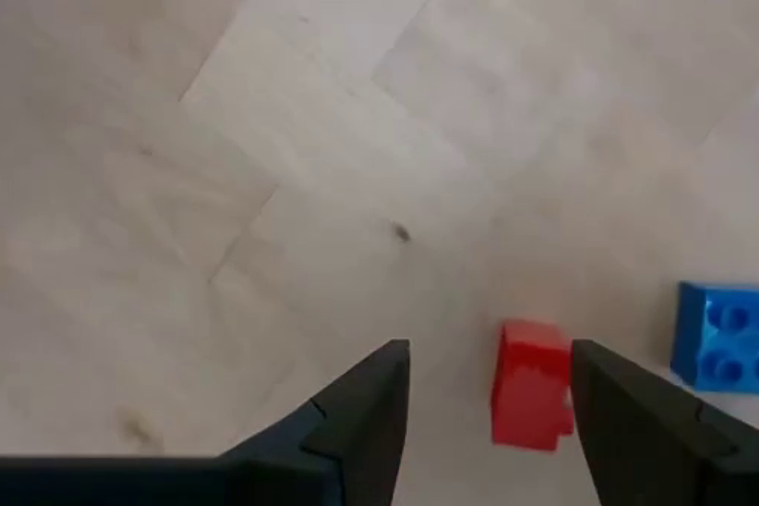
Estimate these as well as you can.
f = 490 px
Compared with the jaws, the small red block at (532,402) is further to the right in the image.
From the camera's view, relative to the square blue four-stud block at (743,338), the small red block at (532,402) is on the left.
